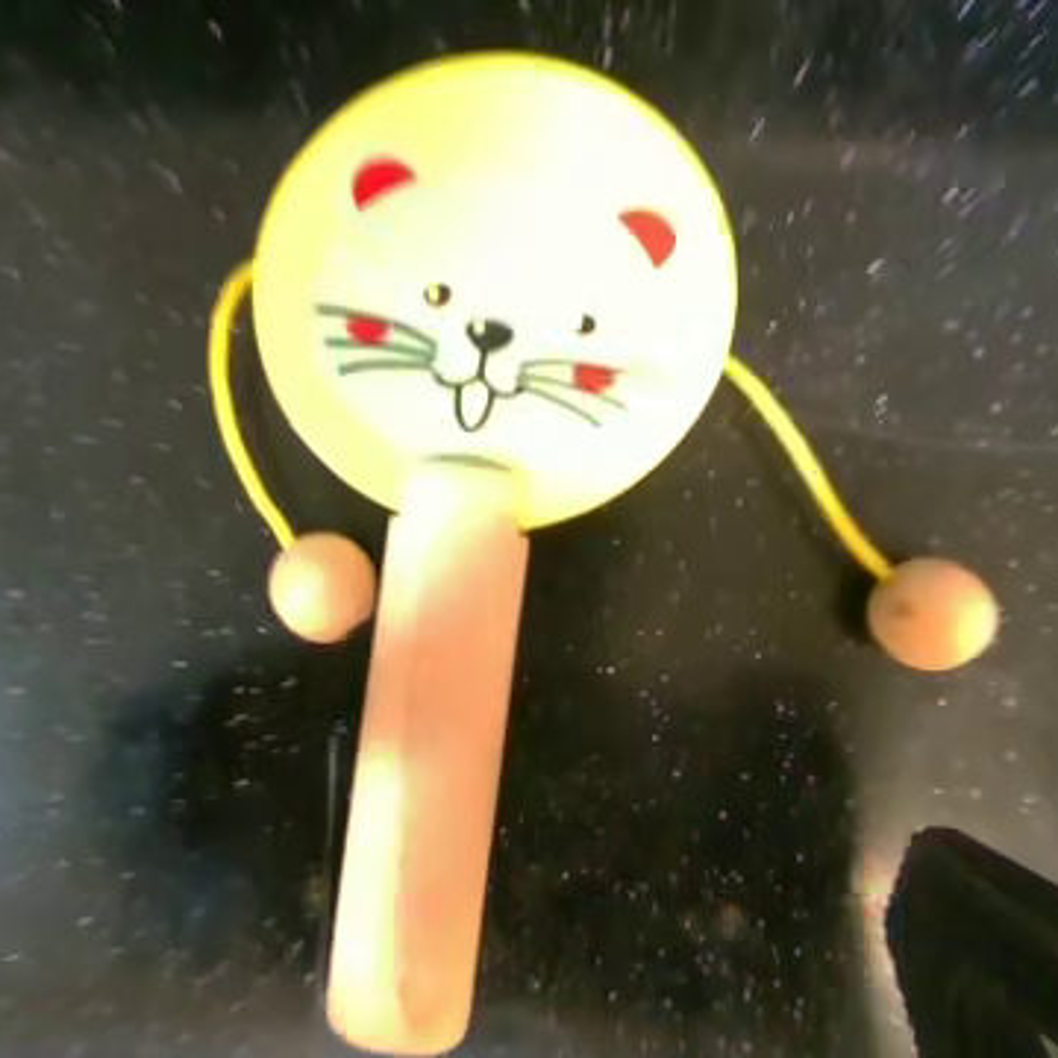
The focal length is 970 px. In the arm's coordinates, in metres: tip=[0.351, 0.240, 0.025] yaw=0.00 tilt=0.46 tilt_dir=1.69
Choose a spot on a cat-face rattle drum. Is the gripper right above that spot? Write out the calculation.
Cat-face rattle drum: pixel (495, 318)
Going straight down, the gripper lands at: (438, 833)
Offset right in the image ~ 0.005 m
Offset up in the image ~ 0.052 m
Image right, in the arm's axes = (cos(yaw), sin(yaw)) = (cos(0.00), sin(0.00)) = (1.000, 0.000)
Image up, in the arm's axes = (-sin(yaw), cos(yaw)) = (0.000, 1.000)
Move = offset right * image right + offset up * image up = 0.005 * (1.000, 0.000) + 0.052 * (0.000, 1.000) = (0.005, 0.052) m
Goal = tip + move = (0.351, 0.240) + (0.005, 0.052) = (0.356, 0.292) m
Length of the move = sqrt(0.005**2 + 0.052**2) = 0.052 m
Lined up (within 0.02 m)? 0.052 >= 0.02, so no
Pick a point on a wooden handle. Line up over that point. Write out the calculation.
Wooden handle: pixel (418, 733)
Going straight down, the gripper lands at: (438, 833)
Offset right in the image ~ -0.002 m
Offset up in the image ~ 0.011 m
Image right, in the arm's axes = (cos(yaw), sin(yaw)) = (cos(0.00), sin(0.00)) = (1.000, 0.000)
Image up, in the arm's axes = (-sin(yaw), cos(yaw)) = (0.000, 1.000)
Move = offset right * image right + offset up * image up = -0.002 * (1.000, 0.000) + 0.011 * (0.000, 1.000) = (-0.002, 0.011) m
Goal = tip + move = (0.351, 0.240) + (-0.002, 0.011) = (0.349, 0.251) m
Length of the move = sqrt((-0.002)**2 + 0.011**2) = 0.011 m
Lined up already (within 0.02 m)? 0.011 < 0.02, so yes
